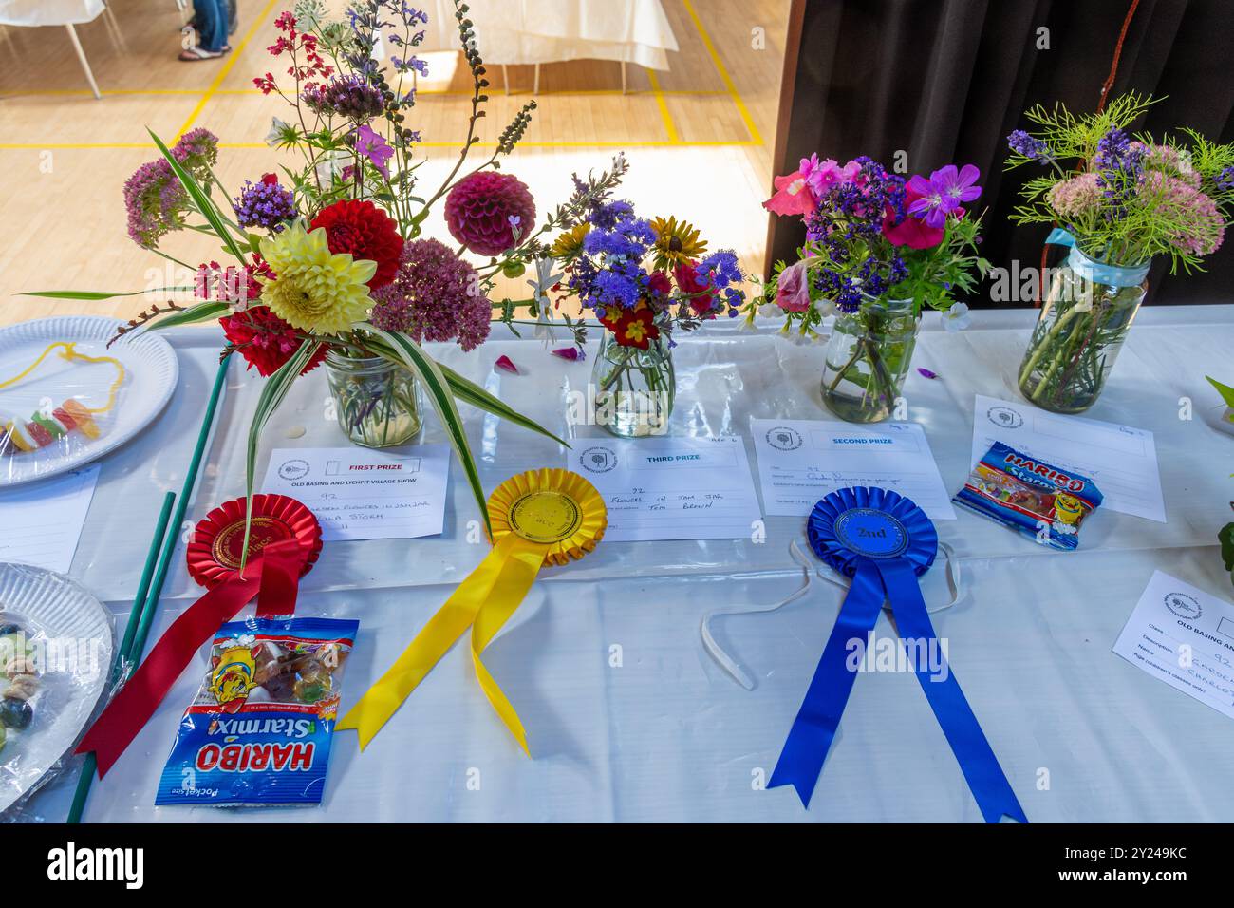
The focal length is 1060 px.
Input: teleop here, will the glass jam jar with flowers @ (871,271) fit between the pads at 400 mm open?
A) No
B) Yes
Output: B) Yes
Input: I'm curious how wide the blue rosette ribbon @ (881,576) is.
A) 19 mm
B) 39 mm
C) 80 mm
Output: C) 80 mm
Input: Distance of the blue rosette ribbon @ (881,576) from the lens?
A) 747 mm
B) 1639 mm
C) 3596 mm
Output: A) 747 mm
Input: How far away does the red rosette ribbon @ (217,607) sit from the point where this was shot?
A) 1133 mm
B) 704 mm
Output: B) 704 mm
